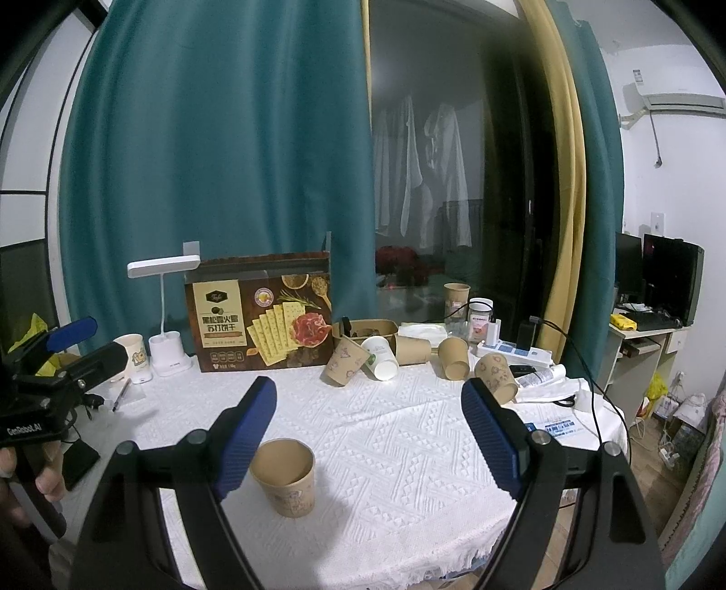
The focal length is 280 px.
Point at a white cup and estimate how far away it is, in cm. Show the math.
Position in the image: (381, 361)
Opposite edges: (368, 337), (389, 379)
Span in the image = sqrt((389 - 368)**2 + (379 - 337)**2) = 47 px
Actual span ~ 10.3 cm
Depth = focal length * actual span / span in the image = 280 * 10.3 / 47 = 61.4 cm
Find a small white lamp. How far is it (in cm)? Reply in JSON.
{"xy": [170, 359], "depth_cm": 56.3}
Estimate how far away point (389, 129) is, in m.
1.058
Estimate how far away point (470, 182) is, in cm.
131.6
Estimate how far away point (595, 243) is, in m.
0.768
